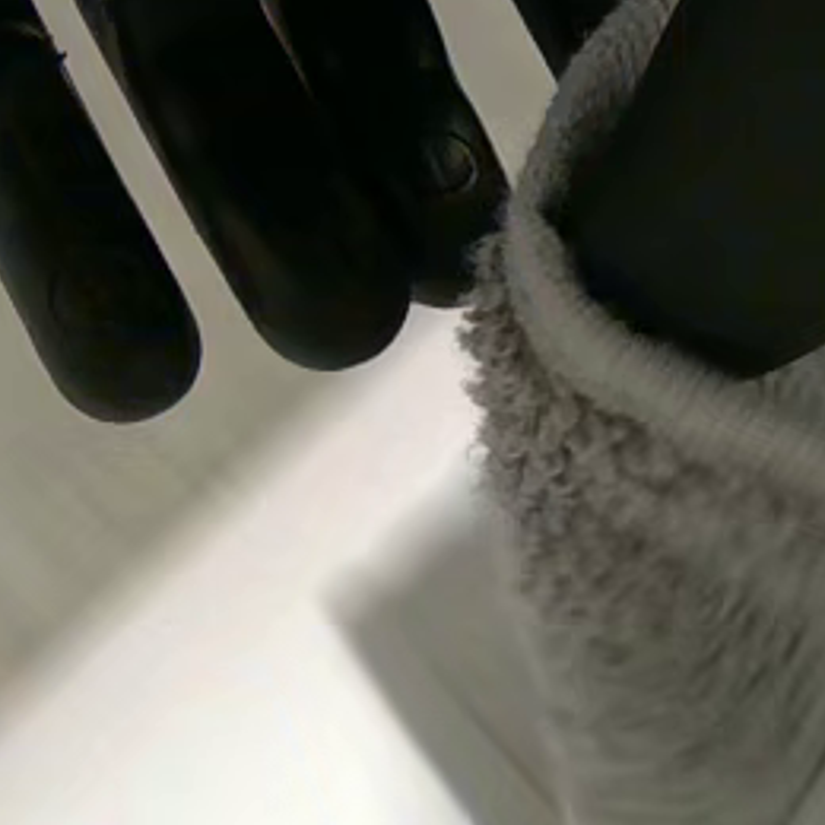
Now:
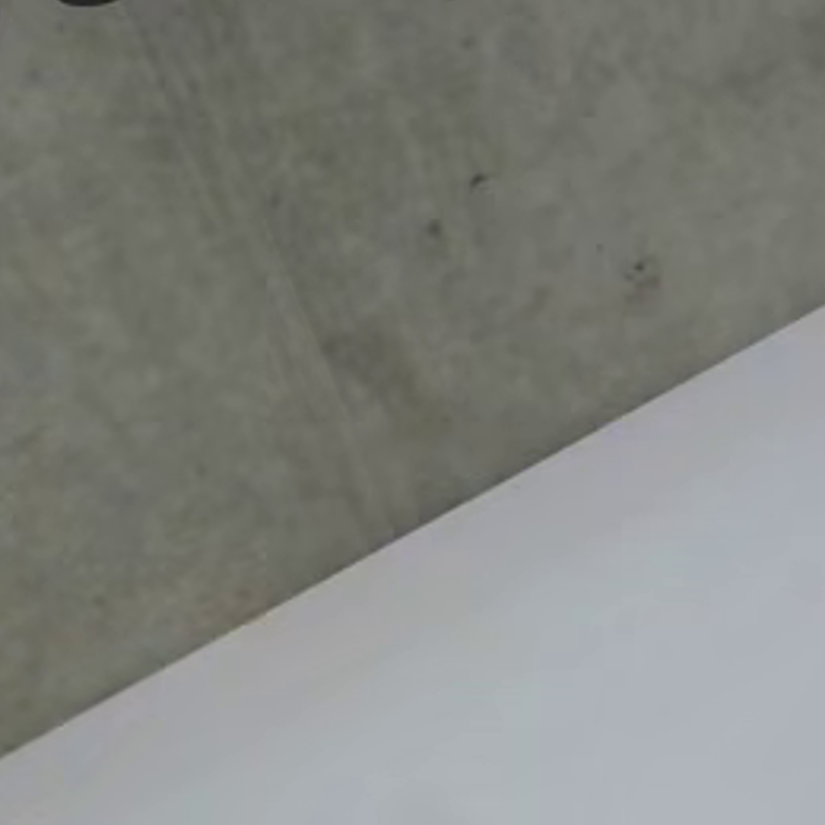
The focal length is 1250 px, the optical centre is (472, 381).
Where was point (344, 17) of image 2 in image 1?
out of view
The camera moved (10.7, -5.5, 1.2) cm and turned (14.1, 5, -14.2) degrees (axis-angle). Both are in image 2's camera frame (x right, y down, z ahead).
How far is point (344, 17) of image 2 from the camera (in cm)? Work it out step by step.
Match in image 1: out of view, so can't triangulate
Estimated depth ≈ 69.2 cm
